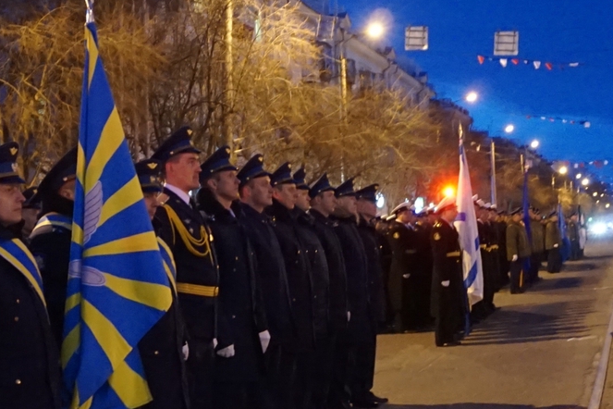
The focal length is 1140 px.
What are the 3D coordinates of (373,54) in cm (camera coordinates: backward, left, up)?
(-6717, -394, 878)

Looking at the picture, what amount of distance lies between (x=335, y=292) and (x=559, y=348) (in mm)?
6075

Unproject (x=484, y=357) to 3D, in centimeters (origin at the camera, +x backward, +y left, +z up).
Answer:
(-1449, -226, -195)

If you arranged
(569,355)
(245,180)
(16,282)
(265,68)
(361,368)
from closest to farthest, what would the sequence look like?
(16,282)
(245,180)
(361,368)
(569,355)
(265,68)

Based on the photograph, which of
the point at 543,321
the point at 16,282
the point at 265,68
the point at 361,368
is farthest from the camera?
the point at 265,68

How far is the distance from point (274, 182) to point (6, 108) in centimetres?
1387

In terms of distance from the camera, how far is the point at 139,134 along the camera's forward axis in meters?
25.5

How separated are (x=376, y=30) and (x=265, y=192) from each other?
2108 centimetres

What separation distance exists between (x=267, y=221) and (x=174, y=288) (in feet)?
8.15

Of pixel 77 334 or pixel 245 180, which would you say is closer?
pixel 77 334

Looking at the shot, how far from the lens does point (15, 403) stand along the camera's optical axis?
476 cm

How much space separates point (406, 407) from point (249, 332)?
12.1 feet

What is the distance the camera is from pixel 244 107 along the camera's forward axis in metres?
26.1

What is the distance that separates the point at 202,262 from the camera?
7.13m

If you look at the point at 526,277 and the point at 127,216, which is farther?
the point at 526,277

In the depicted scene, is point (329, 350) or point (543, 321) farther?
point (543, 321)

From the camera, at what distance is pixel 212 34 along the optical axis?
25.9m

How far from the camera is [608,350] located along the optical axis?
574 inches

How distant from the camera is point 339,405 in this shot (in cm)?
1029

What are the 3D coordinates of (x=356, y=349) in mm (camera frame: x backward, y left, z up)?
(-10666, -468, -1361)

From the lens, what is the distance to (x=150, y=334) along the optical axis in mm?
6124

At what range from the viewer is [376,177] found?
35.5m

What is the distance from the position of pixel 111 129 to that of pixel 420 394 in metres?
6.70
